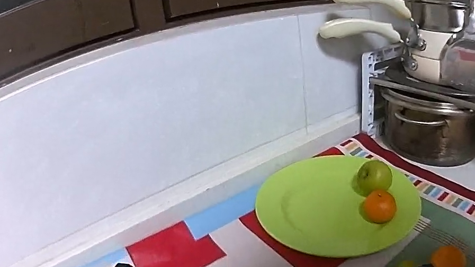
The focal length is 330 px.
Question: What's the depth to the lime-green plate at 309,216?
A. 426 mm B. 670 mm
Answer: A

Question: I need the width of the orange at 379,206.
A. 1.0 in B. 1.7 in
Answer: B

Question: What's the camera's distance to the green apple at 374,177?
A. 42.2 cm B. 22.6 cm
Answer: A

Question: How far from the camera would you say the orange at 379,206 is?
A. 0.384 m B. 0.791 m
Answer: A

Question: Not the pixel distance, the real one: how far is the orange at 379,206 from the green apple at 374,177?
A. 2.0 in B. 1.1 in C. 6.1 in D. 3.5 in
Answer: A

